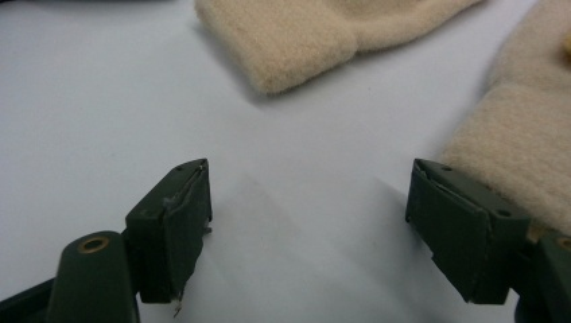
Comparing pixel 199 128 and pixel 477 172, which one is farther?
pixel 199 128

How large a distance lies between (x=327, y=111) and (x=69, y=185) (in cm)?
10.8

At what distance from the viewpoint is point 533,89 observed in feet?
0.356

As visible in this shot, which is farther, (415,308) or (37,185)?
(37,185)

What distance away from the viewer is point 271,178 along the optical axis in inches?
4.46

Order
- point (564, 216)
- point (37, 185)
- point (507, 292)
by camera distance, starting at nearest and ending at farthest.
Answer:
point (507, 292) < point (564, 216) < point (37, 185)

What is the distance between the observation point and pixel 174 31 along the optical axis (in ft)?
0.511

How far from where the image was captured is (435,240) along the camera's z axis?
77 millimetres

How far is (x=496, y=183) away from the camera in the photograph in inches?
3.56

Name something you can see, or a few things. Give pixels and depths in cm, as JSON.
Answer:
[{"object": "cream cuff", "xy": [517, 135], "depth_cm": 9.7}]

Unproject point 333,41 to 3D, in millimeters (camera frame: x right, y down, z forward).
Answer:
(21, -52, 127)

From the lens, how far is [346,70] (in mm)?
140

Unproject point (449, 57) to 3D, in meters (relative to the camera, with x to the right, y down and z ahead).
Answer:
(0.082, -0.052, 0.145)

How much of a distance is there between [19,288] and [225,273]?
2.64 inches

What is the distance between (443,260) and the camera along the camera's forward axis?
0.074 meters

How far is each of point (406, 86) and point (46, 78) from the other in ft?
0.563

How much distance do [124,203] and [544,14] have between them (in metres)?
0.212

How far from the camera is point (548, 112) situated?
10.1cm
